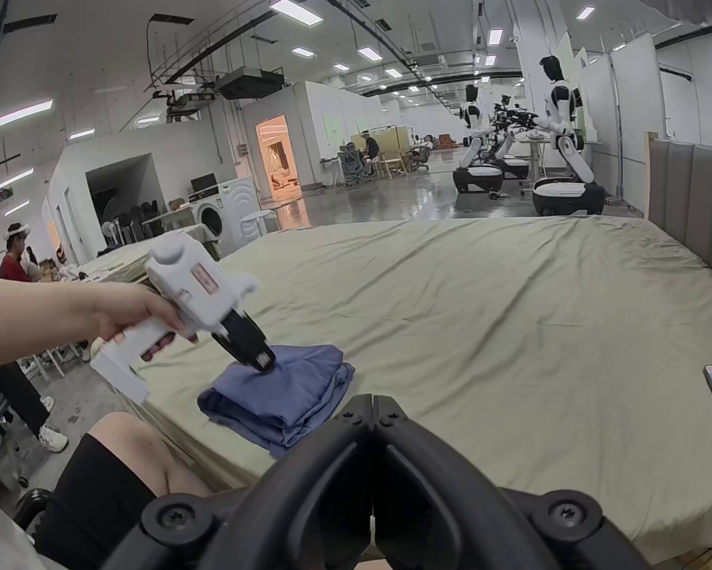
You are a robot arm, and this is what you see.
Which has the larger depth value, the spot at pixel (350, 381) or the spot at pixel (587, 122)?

the spot at pixel (587, 122)

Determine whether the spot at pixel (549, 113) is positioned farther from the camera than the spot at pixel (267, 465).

yes

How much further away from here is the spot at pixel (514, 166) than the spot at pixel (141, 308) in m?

approx. 3.87 m

